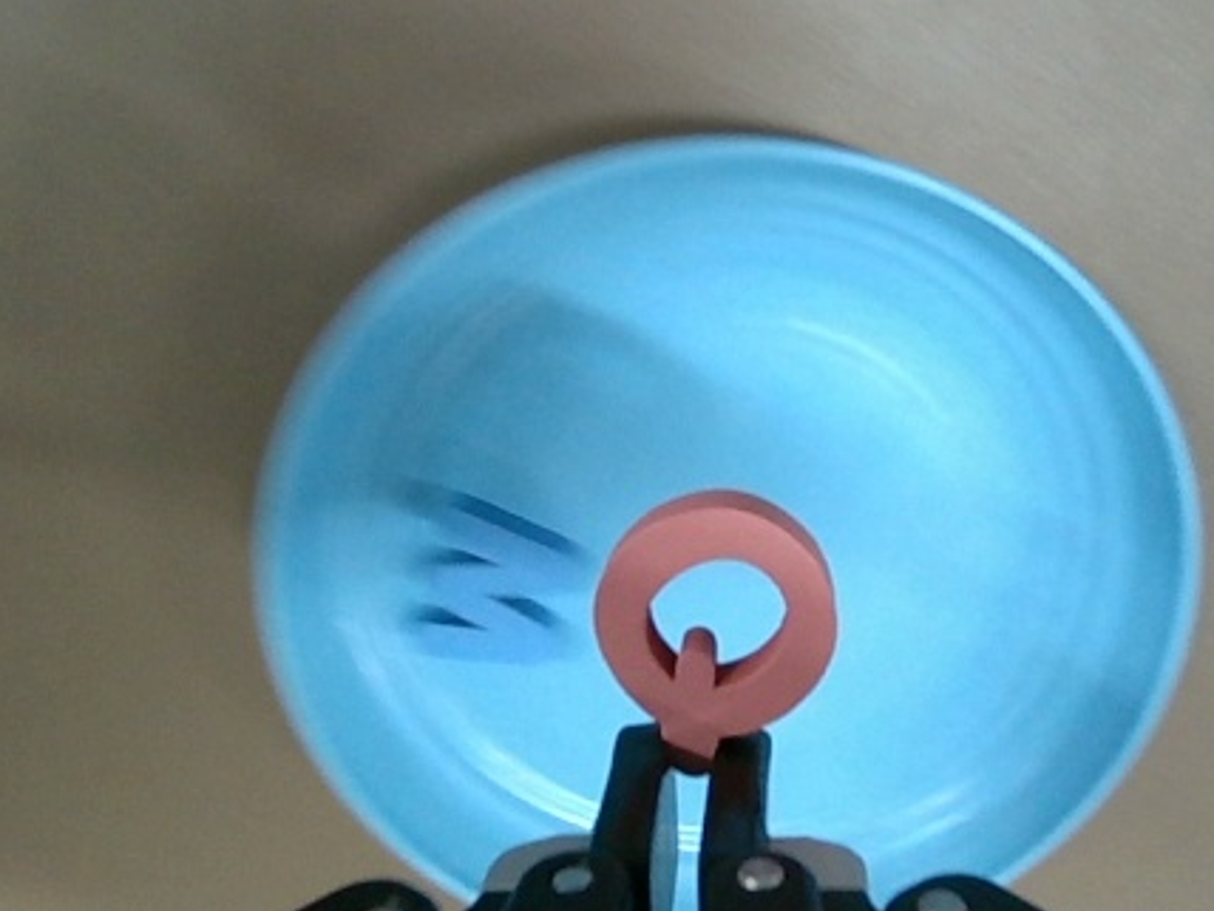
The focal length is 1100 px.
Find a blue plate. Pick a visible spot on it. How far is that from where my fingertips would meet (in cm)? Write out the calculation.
Where the fingertips would meet: pixel (693, 784), depth ≈ 16.4 cm
Blue plate: pixel (789, 322), depth ≈ 23.3 cm
Forward = object depth - fingertip depth = 23.3 - 16.4 = 6.9 cm
Right of the fingertips ≈ 1.6 cm
Down from the fingertips ≈ -7.3 cm
Total distance = √(forward² + right² + down²) = √(6.9² + 1.6² + (-7.3)²) = 10.2 cm
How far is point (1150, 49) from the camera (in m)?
0.222
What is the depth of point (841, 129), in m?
0.224
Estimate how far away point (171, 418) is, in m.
0.236
